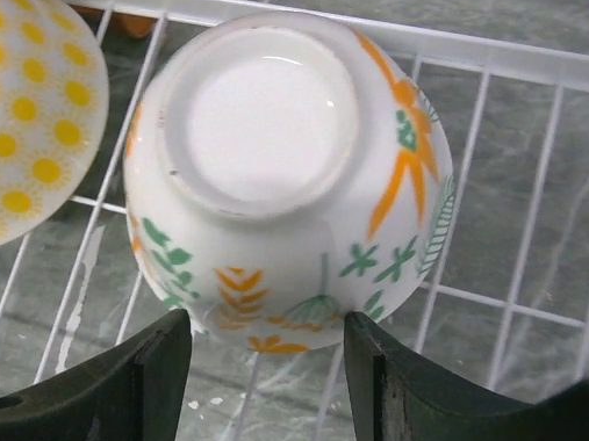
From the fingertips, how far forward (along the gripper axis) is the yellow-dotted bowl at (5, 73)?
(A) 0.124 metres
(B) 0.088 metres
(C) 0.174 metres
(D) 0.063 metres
D
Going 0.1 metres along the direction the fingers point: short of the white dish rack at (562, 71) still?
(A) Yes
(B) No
B
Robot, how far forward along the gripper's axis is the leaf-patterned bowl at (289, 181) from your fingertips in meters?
0.011 metres
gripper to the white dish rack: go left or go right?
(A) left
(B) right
B
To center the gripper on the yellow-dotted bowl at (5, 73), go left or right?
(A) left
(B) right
A
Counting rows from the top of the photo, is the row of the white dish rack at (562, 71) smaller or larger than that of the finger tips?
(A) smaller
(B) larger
A
